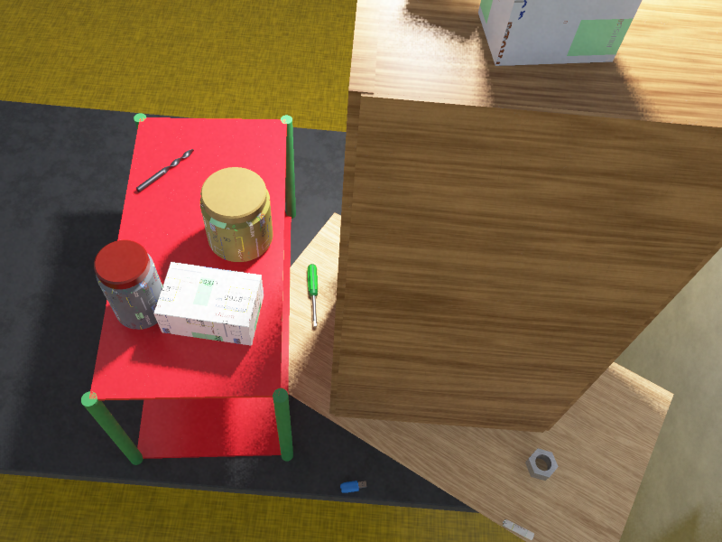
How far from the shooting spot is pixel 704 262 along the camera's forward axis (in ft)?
2.02

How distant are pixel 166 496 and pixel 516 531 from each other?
3.587 feet

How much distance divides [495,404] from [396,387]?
0.15m

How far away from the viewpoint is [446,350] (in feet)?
2.62

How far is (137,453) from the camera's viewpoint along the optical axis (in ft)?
3.09

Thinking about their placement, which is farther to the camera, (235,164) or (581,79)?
(235,164)

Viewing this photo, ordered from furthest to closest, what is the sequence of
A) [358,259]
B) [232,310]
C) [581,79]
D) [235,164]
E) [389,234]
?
[235,164], [232,310], [358,259], [389,234], [581,79]

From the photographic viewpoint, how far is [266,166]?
0.96 metres

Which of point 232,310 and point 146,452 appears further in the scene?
point 146,452

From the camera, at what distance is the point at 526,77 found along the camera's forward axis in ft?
1.58

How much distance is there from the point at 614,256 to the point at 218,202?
0.45 metres

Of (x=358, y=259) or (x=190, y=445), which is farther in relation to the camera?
(x=190, y=445)

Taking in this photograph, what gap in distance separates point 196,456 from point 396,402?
0.31 metres

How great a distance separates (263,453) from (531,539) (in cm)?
40.4

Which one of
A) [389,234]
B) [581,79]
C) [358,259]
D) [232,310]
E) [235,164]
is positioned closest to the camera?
[581,79]

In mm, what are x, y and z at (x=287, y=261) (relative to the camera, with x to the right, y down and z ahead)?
(-129, -17, 1159)

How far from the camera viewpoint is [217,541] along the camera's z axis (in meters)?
1.68

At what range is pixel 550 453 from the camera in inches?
39.06

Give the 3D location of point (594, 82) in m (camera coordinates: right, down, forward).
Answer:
(0.170, -0.138, 0.484)

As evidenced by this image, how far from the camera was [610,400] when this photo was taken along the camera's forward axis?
1.06m

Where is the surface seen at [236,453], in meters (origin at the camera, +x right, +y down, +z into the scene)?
(-0.185, 0.270, 0.978)

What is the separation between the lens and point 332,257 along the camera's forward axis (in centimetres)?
117.5

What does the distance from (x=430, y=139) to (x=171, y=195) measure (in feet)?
1.75
